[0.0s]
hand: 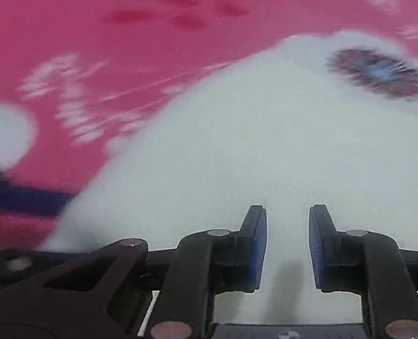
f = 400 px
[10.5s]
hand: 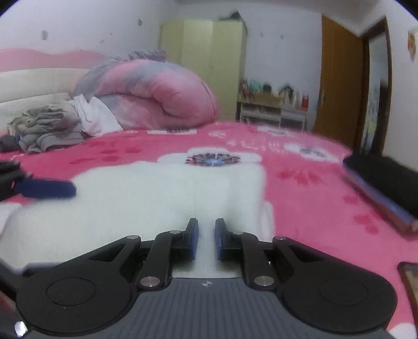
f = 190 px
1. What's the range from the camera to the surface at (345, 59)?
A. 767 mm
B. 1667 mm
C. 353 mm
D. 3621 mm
B
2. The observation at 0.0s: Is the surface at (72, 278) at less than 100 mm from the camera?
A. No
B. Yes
B
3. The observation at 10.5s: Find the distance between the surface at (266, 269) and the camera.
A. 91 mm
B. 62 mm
B
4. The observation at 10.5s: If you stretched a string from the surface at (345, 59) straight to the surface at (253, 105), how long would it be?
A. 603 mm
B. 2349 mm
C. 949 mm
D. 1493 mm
D
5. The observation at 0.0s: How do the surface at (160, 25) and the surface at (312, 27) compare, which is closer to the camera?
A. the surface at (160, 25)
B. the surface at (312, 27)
A
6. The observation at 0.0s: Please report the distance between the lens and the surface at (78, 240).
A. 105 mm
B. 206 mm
B
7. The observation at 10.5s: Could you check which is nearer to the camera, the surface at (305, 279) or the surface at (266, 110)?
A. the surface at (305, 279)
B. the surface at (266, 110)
A
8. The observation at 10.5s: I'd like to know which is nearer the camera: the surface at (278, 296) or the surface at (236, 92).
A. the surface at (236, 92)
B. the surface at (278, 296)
B
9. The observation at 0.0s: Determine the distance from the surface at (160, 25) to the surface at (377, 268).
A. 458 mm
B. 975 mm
A
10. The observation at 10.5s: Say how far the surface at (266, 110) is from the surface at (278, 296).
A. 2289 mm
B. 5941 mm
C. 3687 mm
A
